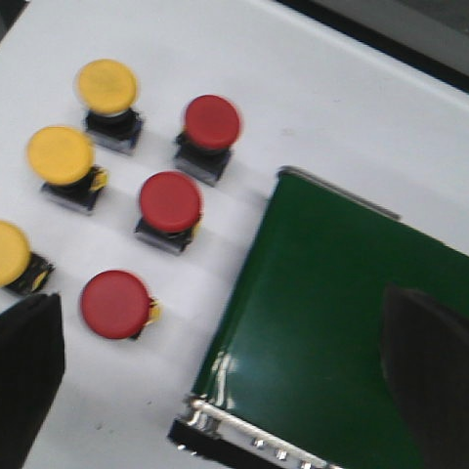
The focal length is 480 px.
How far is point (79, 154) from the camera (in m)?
0.28
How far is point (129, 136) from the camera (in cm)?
34.3
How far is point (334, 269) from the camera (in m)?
0.29
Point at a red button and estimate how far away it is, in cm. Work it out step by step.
Pixel: (115, 302)
Edge pixels: (80, 304), (149, 304)
Apparent size = 149 - 80 = 69 px
True size ≈ 3.7 cm
Depth = focal length · true size / apparent size = 480 · 3.7 / 69 = 25.7 cm
